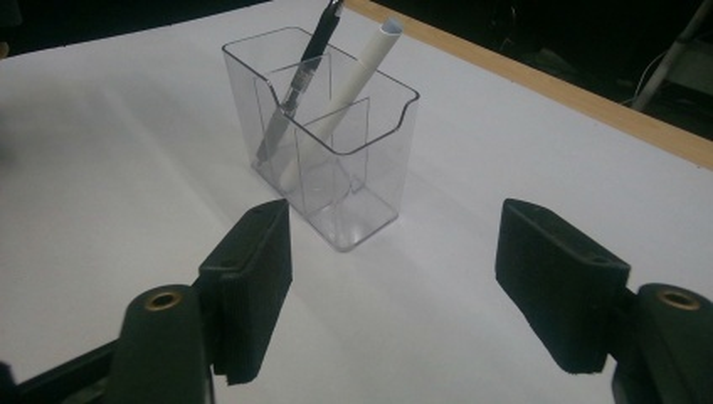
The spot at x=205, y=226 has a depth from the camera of 263 mm.
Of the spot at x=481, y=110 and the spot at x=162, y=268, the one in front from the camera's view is the spot at x=162, y=268.
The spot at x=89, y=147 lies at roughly 319 mm from the camera.
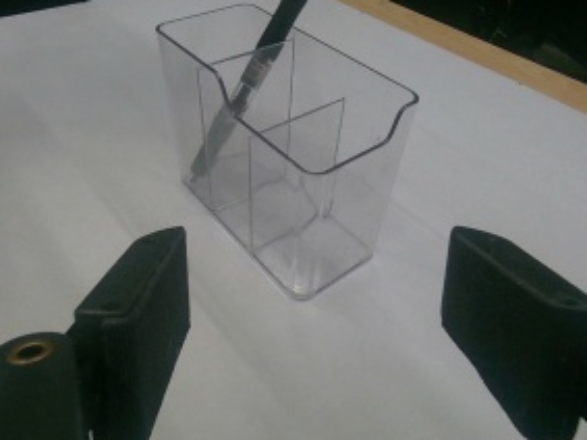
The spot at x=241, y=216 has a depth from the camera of 240 mm.
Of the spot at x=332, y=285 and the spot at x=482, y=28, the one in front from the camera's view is the spot at x=332, y=285.
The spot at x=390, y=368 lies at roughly 214 mm from the camera.
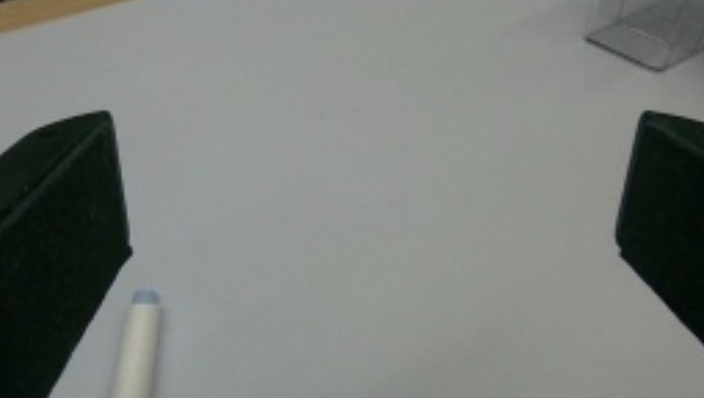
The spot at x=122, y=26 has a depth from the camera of 415 mm.
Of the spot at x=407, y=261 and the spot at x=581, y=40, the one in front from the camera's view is the spot at x=407, y=261.
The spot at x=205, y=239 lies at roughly 268 mm from the camera.
